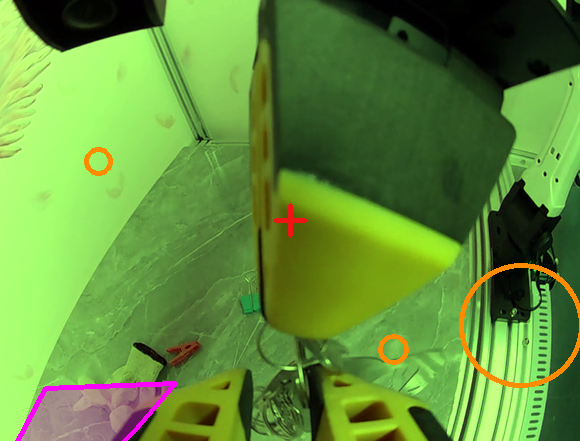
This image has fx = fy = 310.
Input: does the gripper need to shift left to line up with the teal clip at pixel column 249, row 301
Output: Yes.
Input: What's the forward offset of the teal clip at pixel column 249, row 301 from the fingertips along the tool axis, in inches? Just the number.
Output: 10.9
